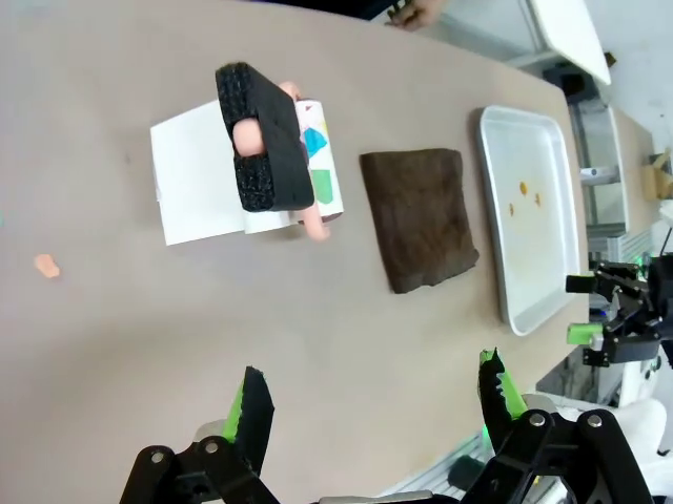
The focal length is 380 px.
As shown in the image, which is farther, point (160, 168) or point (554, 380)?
point (554, 380)

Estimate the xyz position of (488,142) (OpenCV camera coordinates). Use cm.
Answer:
(22.8, -20.5, 54.8)

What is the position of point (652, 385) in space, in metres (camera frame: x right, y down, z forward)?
(2.515, 0.934, 2.267)

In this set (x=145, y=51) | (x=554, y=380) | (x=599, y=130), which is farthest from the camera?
(x=599, y=130)

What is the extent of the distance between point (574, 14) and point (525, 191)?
3.250ft

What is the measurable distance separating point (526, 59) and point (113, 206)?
1.373 meters

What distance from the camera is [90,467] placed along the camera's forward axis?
24.9 cm

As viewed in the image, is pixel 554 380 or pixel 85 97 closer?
pixel 85 97

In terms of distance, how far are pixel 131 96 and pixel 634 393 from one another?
269.8 cm

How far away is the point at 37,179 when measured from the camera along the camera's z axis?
22.6 centimetres

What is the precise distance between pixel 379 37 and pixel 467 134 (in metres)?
0.195

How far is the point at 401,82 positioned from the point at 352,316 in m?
0.299

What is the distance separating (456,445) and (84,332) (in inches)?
20.50

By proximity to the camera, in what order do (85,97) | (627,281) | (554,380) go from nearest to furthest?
(85,97)
(627,281)
(554,380)

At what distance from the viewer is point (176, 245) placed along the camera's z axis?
0.299 meters

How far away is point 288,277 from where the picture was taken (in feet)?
1.184

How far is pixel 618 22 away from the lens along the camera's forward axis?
2.123m

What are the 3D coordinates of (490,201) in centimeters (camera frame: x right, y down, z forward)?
(22.0, -10.6, 53.5)

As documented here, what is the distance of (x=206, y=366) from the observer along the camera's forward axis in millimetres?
315

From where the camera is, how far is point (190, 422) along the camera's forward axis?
306mm

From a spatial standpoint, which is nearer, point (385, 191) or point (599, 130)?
point (385, 191)

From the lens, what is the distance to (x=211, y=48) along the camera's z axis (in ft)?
0.998

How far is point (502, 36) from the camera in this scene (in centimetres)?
224.5
